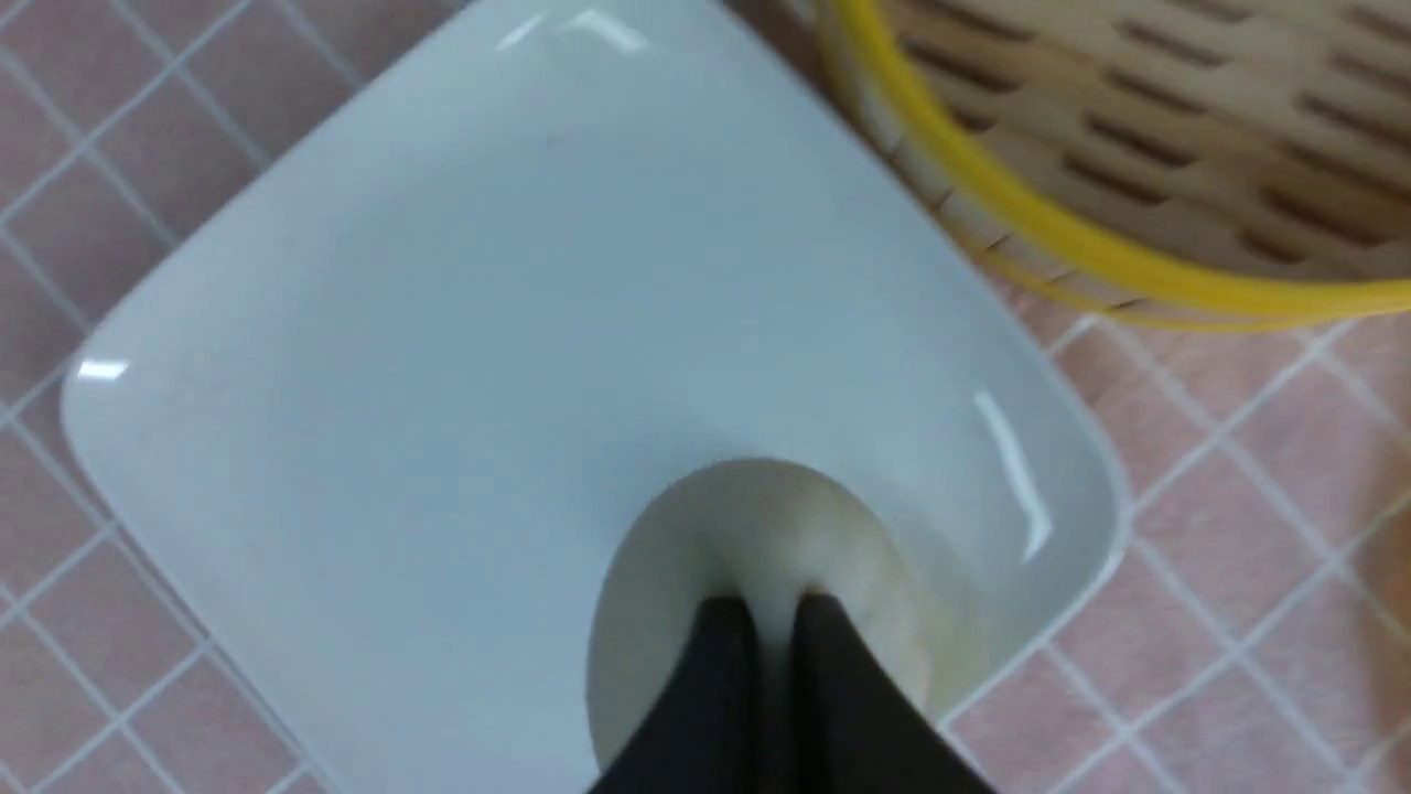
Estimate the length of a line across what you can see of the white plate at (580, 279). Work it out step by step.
Physical size ≈ 24.0 cm
Edge pixels: (279, 713), (906, 197)
Apparent size = √((906 - 279)² + (713 - 197)²) = 812 px
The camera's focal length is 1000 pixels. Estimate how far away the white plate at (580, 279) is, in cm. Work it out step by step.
Distance = focal length × physical size / apparent size = 1000 × 24.0 / 812 = 29.6 cm
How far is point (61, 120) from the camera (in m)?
0.320
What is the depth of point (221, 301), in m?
0.303
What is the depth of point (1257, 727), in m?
0.289
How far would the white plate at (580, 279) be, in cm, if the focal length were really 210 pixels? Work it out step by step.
Distance = focal length × physical size / apparent size = 210 × 24.0 / 812 = 6.2 cm
